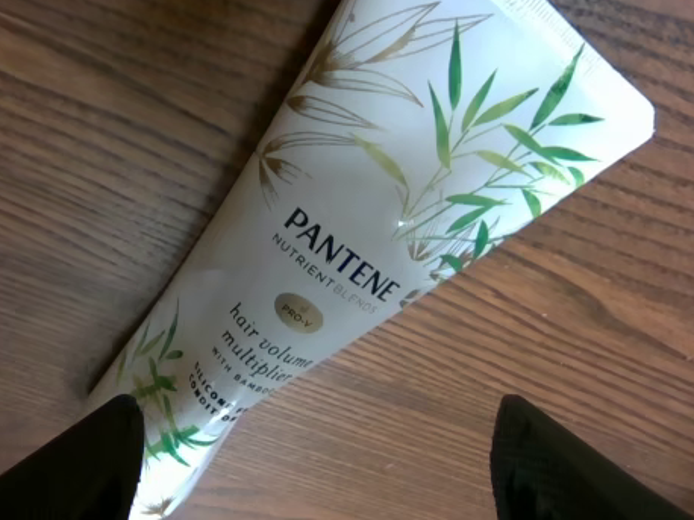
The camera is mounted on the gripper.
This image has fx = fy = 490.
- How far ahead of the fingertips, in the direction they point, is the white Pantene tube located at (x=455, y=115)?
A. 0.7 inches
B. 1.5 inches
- B.
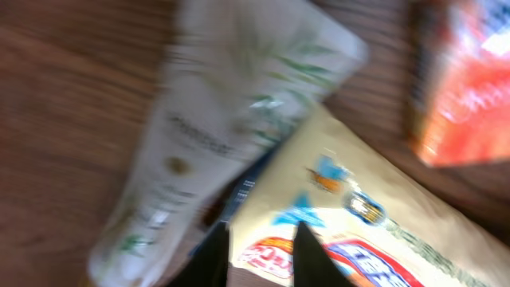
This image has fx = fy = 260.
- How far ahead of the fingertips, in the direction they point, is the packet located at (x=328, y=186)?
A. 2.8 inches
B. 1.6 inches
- B.
